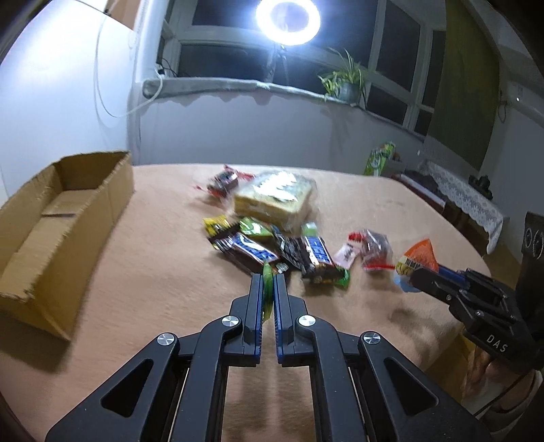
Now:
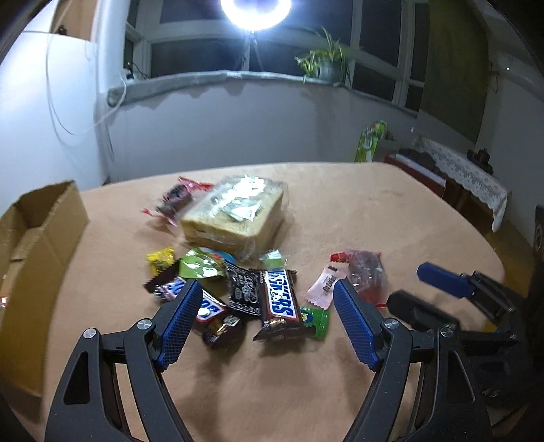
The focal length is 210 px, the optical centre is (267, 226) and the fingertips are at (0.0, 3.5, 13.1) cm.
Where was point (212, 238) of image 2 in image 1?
[262, 212]
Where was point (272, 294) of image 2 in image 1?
[313, 249]
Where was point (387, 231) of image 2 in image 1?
[390, 228]
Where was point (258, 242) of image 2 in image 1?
[298, 218]
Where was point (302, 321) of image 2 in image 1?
[335, 267]
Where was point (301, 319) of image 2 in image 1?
[335, 267]
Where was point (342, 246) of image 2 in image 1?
[355, 233]
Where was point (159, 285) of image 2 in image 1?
[221, 239]
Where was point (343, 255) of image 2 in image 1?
[359, 235]
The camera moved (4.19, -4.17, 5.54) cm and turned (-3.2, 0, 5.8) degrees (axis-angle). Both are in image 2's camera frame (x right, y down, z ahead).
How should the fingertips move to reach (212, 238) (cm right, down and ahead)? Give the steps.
Match in image 1: (262, 212)
Lens distortion: small
Without the rotation = (262, 212) rotated by (3.2, 0, -5.8) degrees = (260, 201)
Disparity in x = 260 − 212 = 48 px
Pixels from centre = 260 − 267 = -7 px
Depth = (focal length × move right − pixels from centre × move ahead) / disparity = (210 × 4.19 − (-7) × 5.54) / 48 = (879.9 − (-38.78)) / 48 = 918.68 / 48 = 19.1 cm
Right of the camera ≈ -5.2 cm
Down from the camera ≈ 1.2 cm
Offset = (right, down, depth) − fingertips = (-5.2, 1.2, 19.1) − (0.0, 3.5, 13.1) = (-5.2, -2.3, 6.0) cm
Between the fingers? no
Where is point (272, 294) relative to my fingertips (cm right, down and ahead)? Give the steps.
Match in image 1: (313, 249)
Lens distortion: small
Without the rotation = (313, 249) rotated by (3.2, 0, -5.8) degrees = (314, 232)
Disparity in y = 232 − 294 = -62 px
Pixels from centre = 232 − 226 = 6 px
Depth = (focal length × move down − pixels from centre × move ahead) / disparity = (210 × (-4.17) − 6 × 5.54) / (-62) = (-875.7 − 33.24) / (-62) = -908.94 / (-62) = 14.7 cm
Right of the camera ≈ 0.3 cm
Down from the camera ≈ 5.0 cm
Offset = (right, down, depth) − fingertips = (0.3, 5.0, 14.7) − (0.0, 3.5, 13.1) = (0.3, 1.5, 1.6) cm
Between the fingers? no
